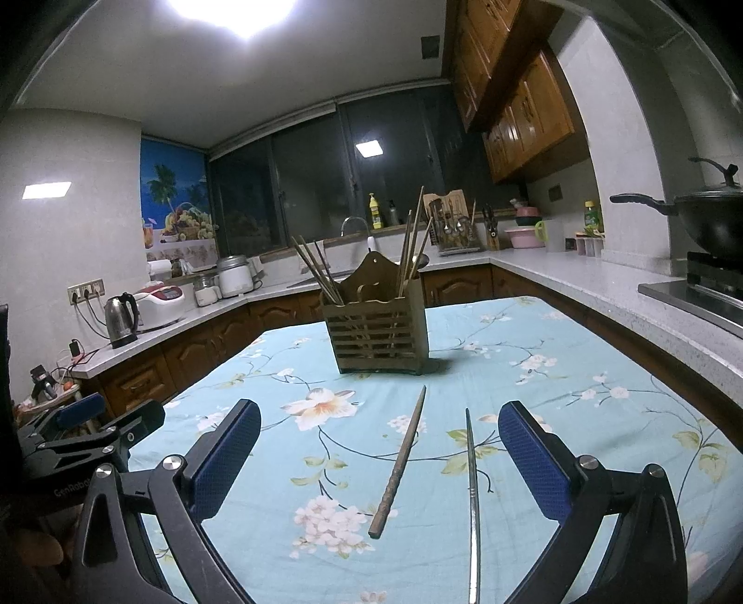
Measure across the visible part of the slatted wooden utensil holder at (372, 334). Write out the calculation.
Physical size ≈ 18.8 cm
Edges: (367, 254), (379, 370)
Apparent size = sqrt((379 - 367)^2 + (370 - 254)^2) = 117 px
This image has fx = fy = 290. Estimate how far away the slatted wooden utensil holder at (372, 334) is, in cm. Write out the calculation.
Distance from the camera = focal length * physical size / apparent size = 290 * 18.8 / 117 = 46.6 cm
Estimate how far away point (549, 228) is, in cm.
113.3
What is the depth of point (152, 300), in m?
1.060
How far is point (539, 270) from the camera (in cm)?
76.4
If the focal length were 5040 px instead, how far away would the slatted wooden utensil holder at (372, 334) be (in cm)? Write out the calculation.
Distance from the camera = focal length * physical size / apparent size = 5040 * 18.8 / 117 = 809.8 cm
